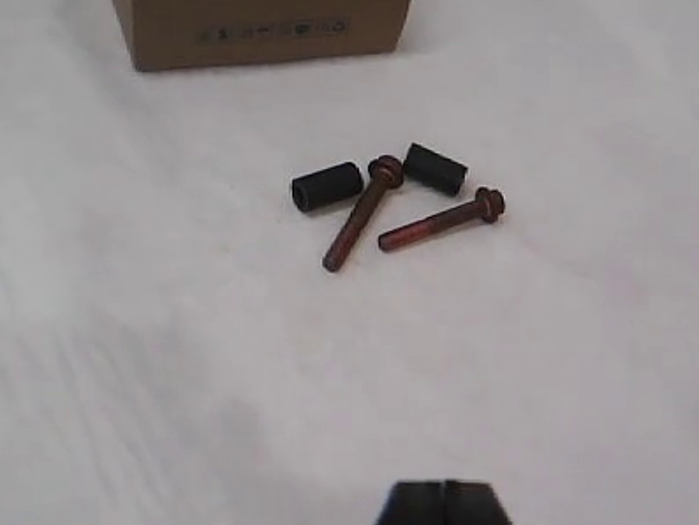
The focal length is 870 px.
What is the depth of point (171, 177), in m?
0.424
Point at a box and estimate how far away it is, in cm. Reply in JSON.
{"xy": [349, 9], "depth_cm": 46.6}
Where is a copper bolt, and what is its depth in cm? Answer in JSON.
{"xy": [388, 175], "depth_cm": 44.5}
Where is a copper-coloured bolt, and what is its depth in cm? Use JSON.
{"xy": [490, 203], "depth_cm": 45.3}
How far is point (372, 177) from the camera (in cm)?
44.9
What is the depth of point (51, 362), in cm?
36.6
